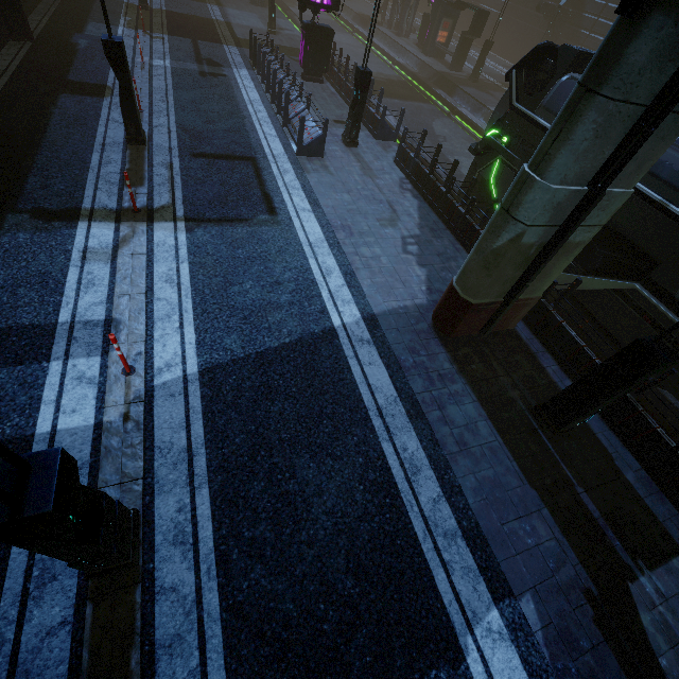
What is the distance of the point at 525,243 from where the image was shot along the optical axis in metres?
5.92

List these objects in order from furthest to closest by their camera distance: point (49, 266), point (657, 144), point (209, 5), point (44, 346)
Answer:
point (209, 5)
point (49, 266)
point (44, 346)
point (657, 144)

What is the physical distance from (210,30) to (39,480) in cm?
2703

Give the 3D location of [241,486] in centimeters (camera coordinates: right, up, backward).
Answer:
(-145, -217, -501)

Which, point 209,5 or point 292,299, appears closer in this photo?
point 292,299

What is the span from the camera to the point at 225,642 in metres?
3.94

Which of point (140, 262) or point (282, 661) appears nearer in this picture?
point (282, 661)

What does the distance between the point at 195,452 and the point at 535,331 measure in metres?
8.10

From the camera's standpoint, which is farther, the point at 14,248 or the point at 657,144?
the point at 14,248

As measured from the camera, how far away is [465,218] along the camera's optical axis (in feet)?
34.0

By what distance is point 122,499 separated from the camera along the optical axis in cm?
459

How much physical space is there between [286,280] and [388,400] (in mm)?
3676

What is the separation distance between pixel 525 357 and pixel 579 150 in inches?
181

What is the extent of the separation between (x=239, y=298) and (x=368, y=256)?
12.4 feet

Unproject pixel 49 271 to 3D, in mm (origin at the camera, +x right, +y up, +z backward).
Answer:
(-5776, 1362, -6758)

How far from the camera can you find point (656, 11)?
3715 millimetres

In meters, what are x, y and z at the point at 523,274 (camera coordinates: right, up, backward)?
(3.62, 1.28, -6.68)

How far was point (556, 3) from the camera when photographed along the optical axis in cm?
3141

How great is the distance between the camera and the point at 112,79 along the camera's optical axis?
13.1m

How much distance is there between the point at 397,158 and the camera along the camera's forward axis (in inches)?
525

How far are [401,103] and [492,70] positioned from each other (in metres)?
15.9

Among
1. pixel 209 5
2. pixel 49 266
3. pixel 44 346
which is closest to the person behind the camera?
pixel 44 346

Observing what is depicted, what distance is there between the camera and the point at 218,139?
11734mm
